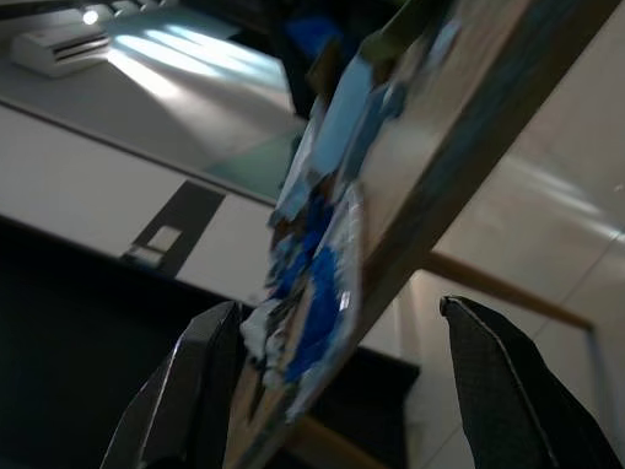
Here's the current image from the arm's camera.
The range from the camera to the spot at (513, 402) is 7.7 cm.
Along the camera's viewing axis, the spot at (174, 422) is 7.0 cm out.
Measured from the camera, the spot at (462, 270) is 102.5 cm away.
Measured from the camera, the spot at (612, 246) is 103.3 cm away.
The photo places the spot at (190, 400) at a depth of 7.4 cm.
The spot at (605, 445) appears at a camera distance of 7.0 cm.
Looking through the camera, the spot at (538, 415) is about 7.2 cm away.
